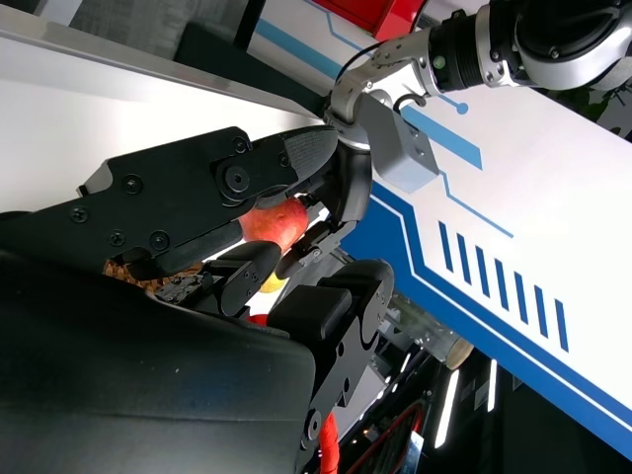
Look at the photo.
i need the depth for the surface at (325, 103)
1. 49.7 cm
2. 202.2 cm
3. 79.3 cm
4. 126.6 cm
3. 79.3 cm
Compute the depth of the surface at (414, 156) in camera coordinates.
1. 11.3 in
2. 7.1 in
1. 11.3 in
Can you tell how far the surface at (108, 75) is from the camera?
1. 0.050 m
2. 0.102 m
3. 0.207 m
3. 0.207 m
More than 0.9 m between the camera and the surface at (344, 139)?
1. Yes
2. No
2. No
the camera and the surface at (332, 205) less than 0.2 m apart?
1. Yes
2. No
2. No
